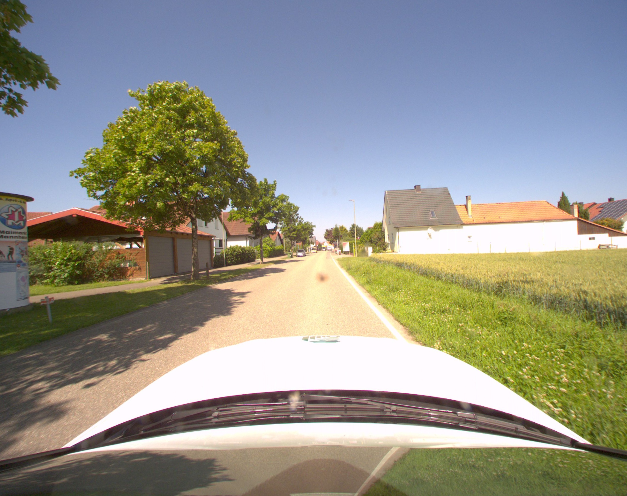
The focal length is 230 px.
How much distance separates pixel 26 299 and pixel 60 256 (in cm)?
734

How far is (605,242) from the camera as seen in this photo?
101 ft

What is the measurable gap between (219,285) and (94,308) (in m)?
4.81

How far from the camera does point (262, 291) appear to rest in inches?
335

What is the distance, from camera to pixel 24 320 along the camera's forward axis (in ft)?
19.4

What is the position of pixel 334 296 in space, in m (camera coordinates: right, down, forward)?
(0.51, 1.54, 7.36)

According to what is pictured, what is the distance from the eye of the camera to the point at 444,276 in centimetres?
918

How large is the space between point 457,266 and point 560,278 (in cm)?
382

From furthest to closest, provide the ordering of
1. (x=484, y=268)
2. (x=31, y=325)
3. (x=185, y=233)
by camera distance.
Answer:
(x=185, y=233) > (x=484, y=268) > (x=31, y=325)

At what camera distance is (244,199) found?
41.7 ft

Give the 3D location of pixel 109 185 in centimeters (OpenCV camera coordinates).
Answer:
(-825, -238, 930)

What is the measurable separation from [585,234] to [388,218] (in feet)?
82.7

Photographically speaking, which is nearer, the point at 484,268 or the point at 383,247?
the point at 484,268

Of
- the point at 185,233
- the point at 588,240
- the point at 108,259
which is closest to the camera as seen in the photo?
the point at 108,259

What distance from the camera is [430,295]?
643 centimetres

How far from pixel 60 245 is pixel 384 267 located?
17685 millimetres

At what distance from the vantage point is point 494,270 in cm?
792

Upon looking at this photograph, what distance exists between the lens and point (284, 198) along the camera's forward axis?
81.6ft

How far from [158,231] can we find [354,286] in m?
11.9

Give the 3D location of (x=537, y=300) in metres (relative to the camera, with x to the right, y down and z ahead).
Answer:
(4.88, 1.19, 5.20)

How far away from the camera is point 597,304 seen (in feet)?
13.5

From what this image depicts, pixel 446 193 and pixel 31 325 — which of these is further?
pixel 446 193

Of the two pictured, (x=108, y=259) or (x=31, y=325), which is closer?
(x=31, y=325)
